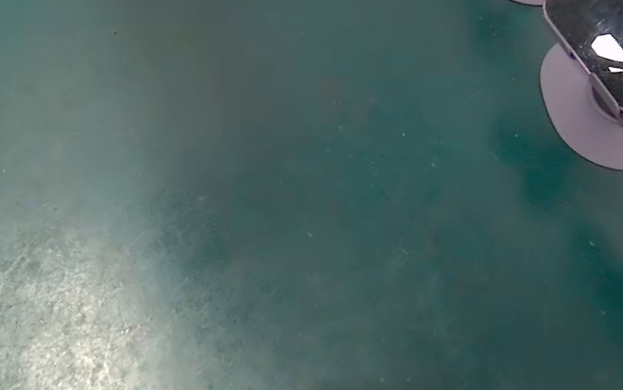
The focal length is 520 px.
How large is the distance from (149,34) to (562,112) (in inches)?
9.47

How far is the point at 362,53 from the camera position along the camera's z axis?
296 millimetres

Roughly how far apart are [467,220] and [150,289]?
0.156 metres

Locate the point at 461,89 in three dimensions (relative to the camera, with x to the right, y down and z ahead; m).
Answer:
(0.084, -0.055, 0.283)

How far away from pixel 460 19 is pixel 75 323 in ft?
0.843

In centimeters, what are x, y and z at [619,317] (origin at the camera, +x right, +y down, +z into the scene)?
(13.8, 5.1, 23.1)

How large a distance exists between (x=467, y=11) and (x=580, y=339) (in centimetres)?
18.0

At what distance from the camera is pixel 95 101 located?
0.296m

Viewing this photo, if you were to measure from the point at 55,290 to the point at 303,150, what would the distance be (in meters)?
0.138

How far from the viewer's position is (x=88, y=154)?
0.283 m

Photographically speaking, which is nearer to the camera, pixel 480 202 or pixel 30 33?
pixel 480 202

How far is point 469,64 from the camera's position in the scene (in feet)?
0.945

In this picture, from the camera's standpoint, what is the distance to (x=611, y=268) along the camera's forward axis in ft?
0.785

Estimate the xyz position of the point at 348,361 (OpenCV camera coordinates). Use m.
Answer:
(0.017, 0.069, 0.232)

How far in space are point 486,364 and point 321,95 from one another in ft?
0.499

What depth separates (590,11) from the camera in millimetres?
223

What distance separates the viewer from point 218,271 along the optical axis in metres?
0.252

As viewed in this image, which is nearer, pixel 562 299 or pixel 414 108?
pixel 562 299

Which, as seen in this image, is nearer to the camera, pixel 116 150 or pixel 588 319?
pixel 588 319

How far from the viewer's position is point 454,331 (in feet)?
0.766

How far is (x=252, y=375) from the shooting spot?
0.233 m

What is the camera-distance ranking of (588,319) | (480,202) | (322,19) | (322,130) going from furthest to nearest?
1. (322,19)
2. (322,130)
3. (480,202)
4. (588,319)

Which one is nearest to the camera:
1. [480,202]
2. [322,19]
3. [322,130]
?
[480,202]
